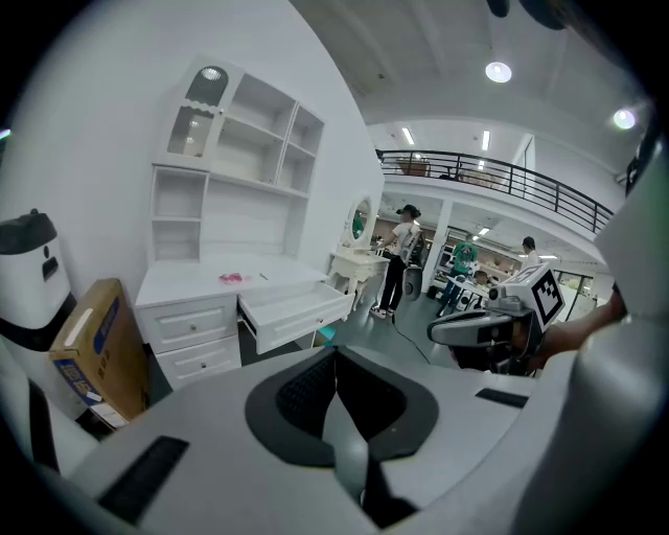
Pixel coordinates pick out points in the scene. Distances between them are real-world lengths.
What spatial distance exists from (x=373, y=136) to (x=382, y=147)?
0.603 meters

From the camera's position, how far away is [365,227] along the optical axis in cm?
242.9

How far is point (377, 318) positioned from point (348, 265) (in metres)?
1.002

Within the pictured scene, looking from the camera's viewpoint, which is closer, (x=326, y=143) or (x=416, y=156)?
(x=326, y=143)

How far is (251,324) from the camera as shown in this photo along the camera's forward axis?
0.573 meters

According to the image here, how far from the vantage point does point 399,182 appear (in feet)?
13.303

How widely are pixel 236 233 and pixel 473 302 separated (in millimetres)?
4155

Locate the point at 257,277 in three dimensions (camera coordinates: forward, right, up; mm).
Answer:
(793, -403, -44)

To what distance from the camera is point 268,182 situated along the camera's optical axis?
955 mm

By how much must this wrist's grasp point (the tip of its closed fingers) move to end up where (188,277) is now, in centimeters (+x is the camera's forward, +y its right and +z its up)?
(47.3, -68.0, 1.5)

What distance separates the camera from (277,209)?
1235mm

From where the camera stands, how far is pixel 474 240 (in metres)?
3.938

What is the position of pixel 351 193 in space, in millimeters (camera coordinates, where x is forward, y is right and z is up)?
(1902, 231, 966)

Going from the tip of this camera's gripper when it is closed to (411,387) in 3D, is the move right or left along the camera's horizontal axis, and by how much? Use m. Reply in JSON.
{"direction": "right", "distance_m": 0.023}

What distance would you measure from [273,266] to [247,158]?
0.810 meters

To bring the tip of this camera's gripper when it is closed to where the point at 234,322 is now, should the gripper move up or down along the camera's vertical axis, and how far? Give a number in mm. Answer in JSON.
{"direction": "down", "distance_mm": 194}

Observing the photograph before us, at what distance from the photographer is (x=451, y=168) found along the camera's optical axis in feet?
11.063

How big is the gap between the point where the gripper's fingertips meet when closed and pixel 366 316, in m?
2.295

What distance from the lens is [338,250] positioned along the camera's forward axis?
6.770 ft

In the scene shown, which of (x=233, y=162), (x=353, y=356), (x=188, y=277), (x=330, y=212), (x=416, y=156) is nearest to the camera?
(x=353, y=356)

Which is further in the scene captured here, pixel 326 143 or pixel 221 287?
pixel 326 143

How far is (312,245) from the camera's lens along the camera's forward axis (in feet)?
5.537

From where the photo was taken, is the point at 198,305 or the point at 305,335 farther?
the point at 305,335

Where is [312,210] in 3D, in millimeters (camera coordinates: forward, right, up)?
(1521, -216, 589)

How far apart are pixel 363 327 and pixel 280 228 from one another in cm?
154.8

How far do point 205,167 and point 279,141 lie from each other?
1.688 ft

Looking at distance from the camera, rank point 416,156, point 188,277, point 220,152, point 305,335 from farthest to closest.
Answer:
point 416,156
point 305,335
point 220,152
point 188,277
